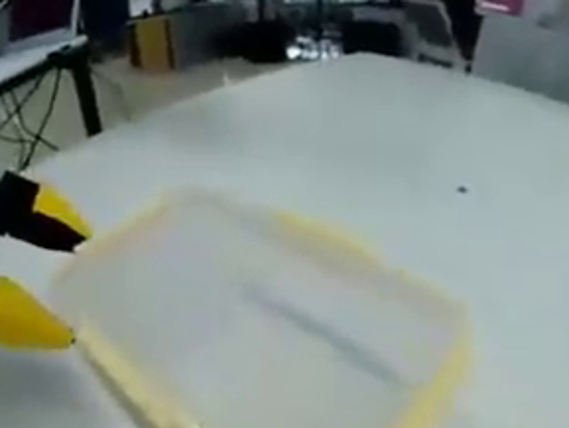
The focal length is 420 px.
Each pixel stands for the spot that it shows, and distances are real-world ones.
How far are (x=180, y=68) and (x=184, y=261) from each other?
4.863 meters

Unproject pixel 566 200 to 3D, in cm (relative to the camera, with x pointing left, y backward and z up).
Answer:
(-29.4, -37.0, 2.9)

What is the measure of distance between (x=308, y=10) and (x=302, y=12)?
0.235 feet

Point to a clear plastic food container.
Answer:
(266,340)

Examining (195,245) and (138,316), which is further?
(195,245)

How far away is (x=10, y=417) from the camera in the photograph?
0.610ft

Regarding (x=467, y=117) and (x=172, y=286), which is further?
(x=467, y=117)

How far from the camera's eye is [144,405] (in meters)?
0.194

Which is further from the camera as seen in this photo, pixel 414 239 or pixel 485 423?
pixel 414 239

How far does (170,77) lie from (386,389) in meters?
4.635

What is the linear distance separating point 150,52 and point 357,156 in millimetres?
4785

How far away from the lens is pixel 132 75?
15.281 feet

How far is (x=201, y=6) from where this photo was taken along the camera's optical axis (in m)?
4.407

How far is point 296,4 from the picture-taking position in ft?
14.500

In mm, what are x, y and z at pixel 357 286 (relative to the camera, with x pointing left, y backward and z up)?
(-48, -267, -47)

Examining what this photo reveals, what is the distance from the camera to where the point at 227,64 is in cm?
458.9

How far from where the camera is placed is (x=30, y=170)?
1.679 ft

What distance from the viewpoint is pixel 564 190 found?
387 millimetres
